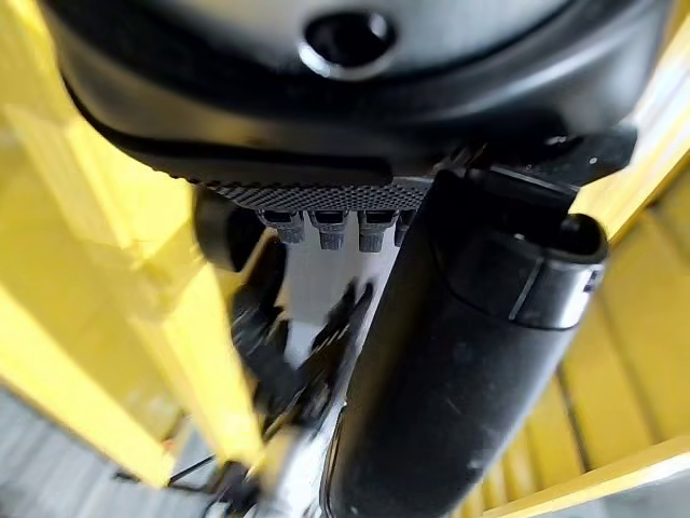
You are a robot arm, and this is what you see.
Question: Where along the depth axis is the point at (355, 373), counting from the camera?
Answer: 0.089 meters

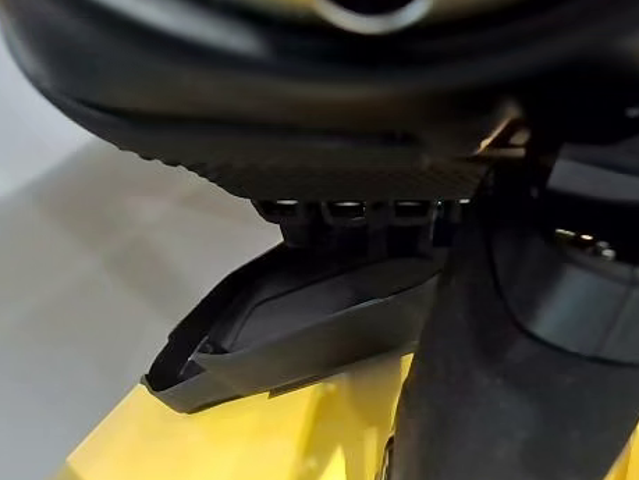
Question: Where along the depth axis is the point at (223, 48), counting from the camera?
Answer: 0.054 meters

